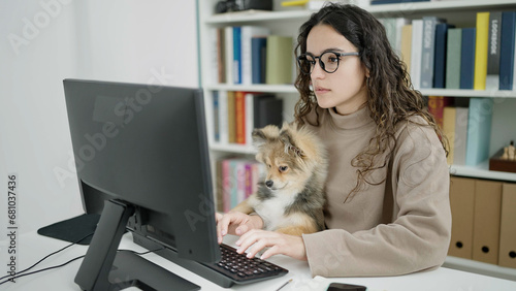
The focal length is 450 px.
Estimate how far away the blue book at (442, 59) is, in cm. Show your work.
Edges: (445, 22), (435, 88)
Real size ≈ 30.1 cm
Size in pixels = √((445 − 435)² + (88 − 22)²) = 67 px
Distance from the camera = focal length × real size / size in pixels = 450 × 30.1 / 67 = 202.2 cm
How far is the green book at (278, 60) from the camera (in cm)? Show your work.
Edges: (279, 35), (278, 84)
Real size ≈ 27.7 cm
Size in pixels = √((279 − 278)² + (84 − 35)²) = 49 px
Distance from the camera = focal length × real size / size in pixels = 450 × 27.7 / 49 = 254.4 cm
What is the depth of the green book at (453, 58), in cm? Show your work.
Edges: (454, 28), (452, 89)
Real size ≈ 27.3 cm
Size in pixels = √((454 − 452)² + (89 − 28)²) = 61 px
Distance from the camera = focal length × real size / size in pixels = 450 × 27.3 / 61 = 201.4 cm
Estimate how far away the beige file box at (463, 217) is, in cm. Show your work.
Edges: (463, 177), (460, 257)
Real size ≈ 37.2 cm
Size in pixels = √((463 − 460)² + (257 − 177)²) = 80 px
Distance from the camera = focal length × real size / size in pixels = 450 × 37.2 / 80 = 209.2 cm
